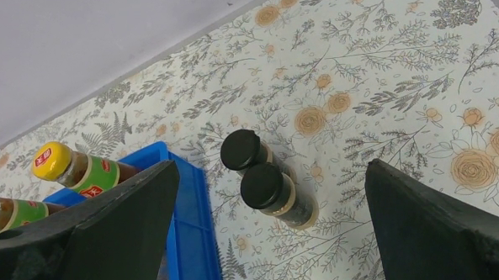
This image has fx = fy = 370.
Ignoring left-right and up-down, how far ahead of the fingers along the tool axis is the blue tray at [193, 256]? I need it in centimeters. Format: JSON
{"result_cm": 5.0}

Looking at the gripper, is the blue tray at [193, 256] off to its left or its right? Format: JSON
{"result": "left"}

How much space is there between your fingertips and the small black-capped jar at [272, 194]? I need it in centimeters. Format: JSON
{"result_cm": 16.0}

